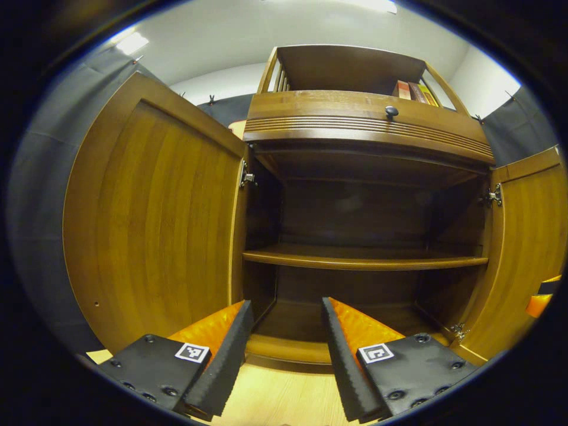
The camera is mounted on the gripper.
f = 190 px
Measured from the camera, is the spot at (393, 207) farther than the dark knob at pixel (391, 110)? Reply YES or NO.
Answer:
YES.
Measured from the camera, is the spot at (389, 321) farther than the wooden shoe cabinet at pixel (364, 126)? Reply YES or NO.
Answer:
YES.
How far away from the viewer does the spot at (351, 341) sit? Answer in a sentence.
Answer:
From the viewpoint of this photo, the spot at (351, 341) is 0.079 meters away.
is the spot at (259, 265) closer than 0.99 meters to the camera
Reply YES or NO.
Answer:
YES.
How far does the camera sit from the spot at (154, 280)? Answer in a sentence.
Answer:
The spot at (154, 280) has a depth from the camera of 0.166 meters.
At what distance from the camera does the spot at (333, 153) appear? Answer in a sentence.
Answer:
In camera coordinates, the spot at (333, 153) has a depth of 0.328 meters.
